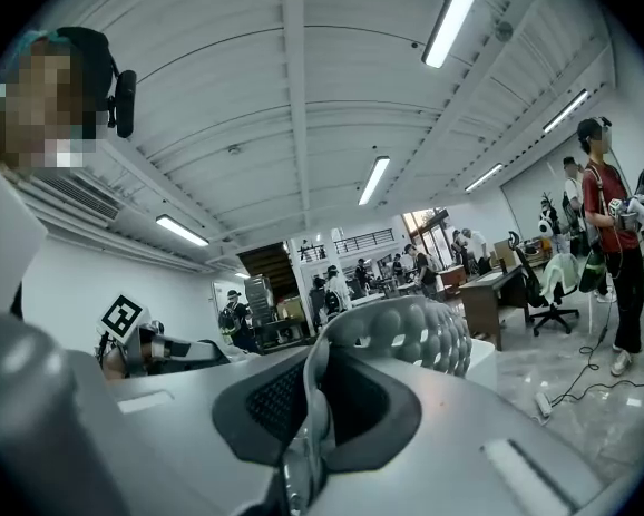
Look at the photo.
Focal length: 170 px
Q: Can you tell if pixel (382, 184) is more than 5.9 m away from the camera?
A: No.
Q: I want to know how far pixel (286, 118) is from the camera.
A: 1.31 m.
Q: How much distance separates the camera from pixel (471, 168)?
A: 2.40 m.
Q: Tell me the distance from the viewpoint to pixel (383, 201).
A: 3.27 m.
Q: Range to pixel (423, 156)?
A: 1.95 m.
Q: How far off is pixel (259, 295) from whoever took this picture?
A: 3.20 m.
Q: Determine whether pixel (302, 148) is located at a distance greater than 0.69 m from the camera.
A: Yes.
